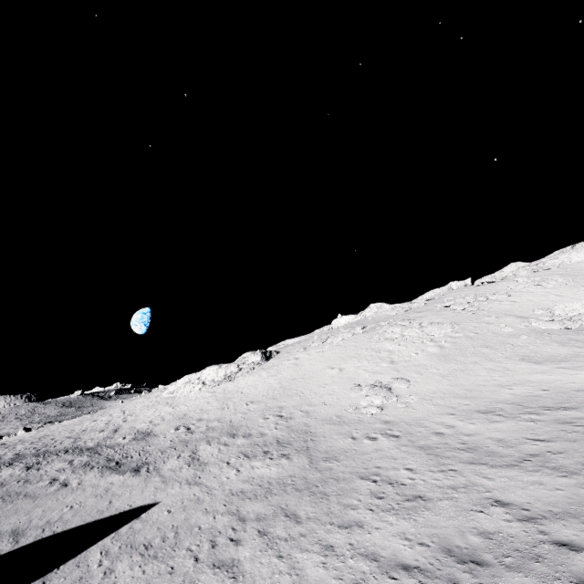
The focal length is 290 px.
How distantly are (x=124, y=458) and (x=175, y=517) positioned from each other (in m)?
9.74

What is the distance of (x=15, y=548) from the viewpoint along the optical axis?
1121 cm

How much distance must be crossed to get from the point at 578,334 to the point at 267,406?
24854mm

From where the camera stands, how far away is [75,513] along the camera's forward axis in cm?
1325

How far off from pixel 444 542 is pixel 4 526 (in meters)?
17.9

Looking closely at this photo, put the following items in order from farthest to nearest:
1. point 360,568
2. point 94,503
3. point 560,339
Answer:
point 560,339 > point 94,503 > point 360,568

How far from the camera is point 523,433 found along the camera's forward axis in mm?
12547

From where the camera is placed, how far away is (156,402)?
1457 inches

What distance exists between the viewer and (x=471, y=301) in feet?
119

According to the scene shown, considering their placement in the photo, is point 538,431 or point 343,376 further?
point 343,376

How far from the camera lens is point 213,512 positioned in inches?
464

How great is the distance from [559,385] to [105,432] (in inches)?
1374

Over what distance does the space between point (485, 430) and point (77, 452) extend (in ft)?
89.4

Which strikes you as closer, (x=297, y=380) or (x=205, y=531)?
(x=205, y=531)

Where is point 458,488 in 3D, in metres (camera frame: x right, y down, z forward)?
(5.71, 6.74, 10.01)

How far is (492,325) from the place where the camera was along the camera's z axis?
91.0 feet

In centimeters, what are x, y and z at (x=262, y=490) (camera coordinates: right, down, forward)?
(-130, 873, 1284)

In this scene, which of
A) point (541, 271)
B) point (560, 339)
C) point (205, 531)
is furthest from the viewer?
point (541, 271)

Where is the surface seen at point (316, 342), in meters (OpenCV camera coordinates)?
(3.17, 6.64, 38.28)

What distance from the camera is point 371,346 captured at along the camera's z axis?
31.0 metres

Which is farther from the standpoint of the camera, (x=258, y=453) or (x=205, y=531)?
(x=258, y=453)

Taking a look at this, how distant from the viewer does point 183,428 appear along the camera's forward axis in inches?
918

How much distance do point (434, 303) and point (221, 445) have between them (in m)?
33.9
